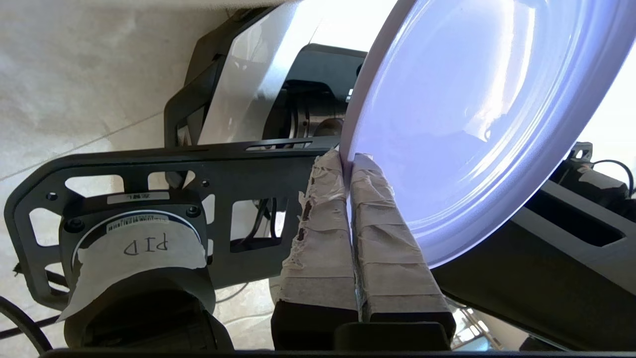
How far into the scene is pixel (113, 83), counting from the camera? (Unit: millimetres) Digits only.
631
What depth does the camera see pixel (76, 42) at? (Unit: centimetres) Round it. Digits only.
57
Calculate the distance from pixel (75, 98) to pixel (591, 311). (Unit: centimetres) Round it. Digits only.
83
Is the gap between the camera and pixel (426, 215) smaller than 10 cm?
nope
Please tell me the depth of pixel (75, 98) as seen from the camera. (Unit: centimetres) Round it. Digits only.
63
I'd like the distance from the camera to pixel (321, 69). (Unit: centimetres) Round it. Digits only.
53
